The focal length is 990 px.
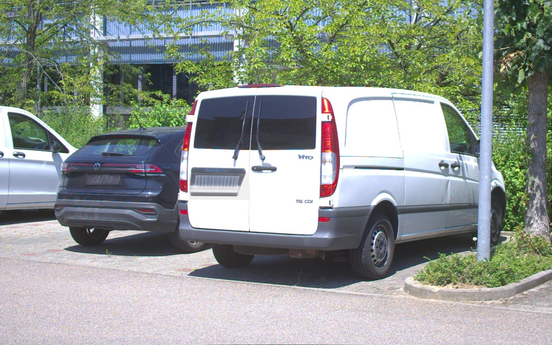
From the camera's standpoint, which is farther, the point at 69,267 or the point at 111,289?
the point at 69,267

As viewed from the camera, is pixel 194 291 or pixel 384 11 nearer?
pixel 194 291

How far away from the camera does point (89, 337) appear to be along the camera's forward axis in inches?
287

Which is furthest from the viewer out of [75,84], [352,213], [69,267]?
[75,84]

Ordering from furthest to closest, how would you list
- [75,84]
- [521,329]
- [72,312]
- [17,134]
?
1. [75,84]
2. [17,134]
3. [72,312]
4. [521,329]

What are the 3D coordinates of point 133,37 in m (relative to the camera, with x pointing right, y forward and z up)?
(-4.55, 31.80, 4.22)

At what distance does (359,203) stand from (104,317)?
8.37 ft

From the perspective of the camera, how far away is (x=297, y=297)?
8.87m

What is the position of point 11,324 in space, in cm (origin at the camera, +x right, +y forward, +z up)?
(-207, 776, -122)

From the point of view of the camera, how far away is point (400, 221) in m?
9.91

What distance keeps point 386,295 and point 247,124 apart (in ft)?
6.72

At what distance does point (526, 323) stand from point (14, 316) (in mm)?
4105

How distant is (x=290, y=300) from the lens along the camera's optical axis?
28.7 feet

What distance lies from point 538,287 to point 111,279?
414 centimetres

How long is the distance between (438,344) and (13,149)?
384 inches

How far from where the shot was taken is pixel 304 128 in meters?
9.01

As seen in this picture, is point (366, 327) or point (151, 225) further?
point (151, 225)

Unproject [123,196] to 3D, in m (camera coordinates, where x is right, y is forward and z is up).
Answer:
(-1.73, 11.32, -0.31)

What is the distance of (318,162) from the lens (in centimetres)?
891

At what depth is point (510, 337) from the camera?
23.5 ft

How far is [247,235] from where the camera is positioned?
30.7ft

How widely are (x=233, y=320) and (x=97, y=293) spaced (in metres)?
1.92

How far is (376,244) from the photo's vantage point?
921 centimetres
